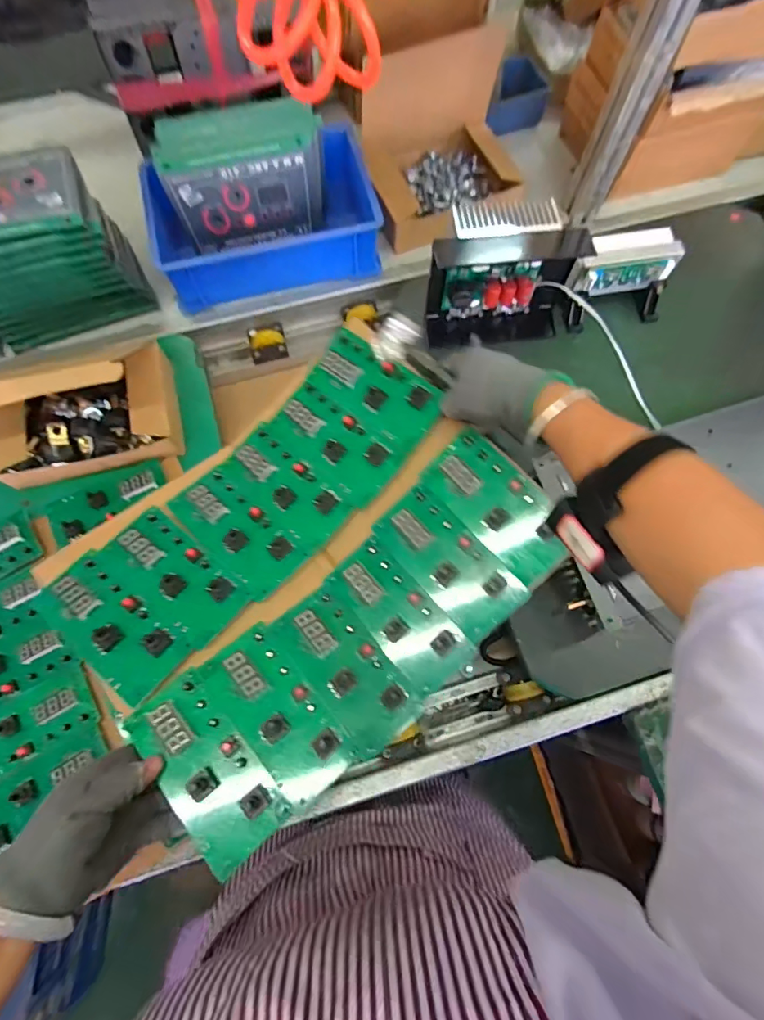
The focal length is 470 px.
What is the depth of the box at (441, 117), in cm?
65.6
